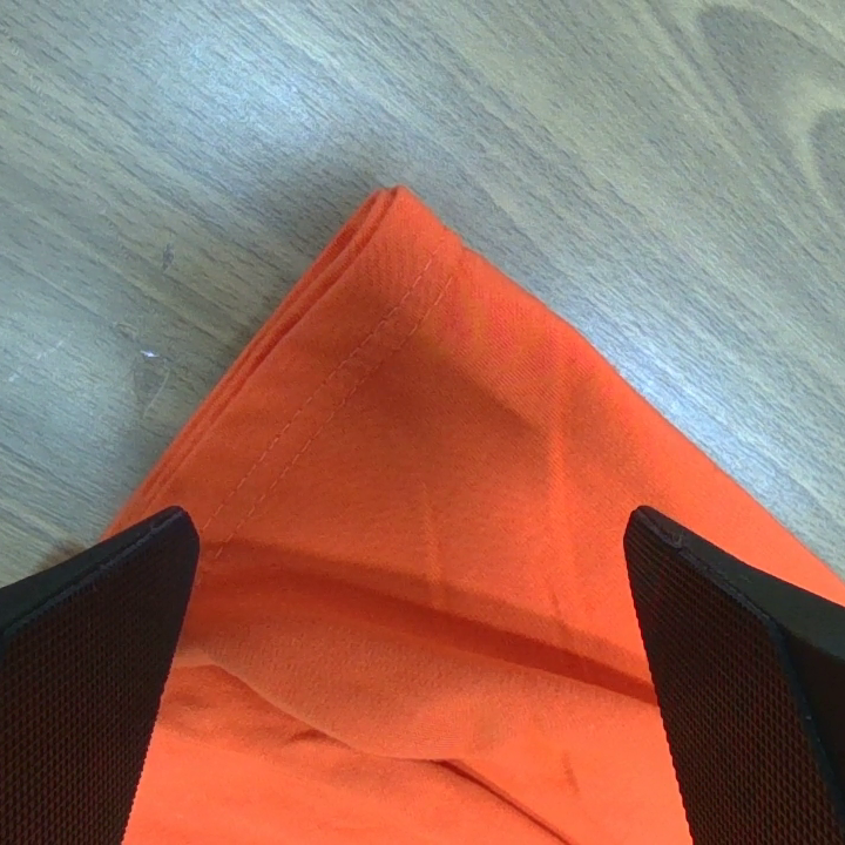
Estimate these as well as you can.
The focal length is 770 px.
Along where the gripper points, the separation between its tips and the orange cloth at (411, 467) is 23 mm.
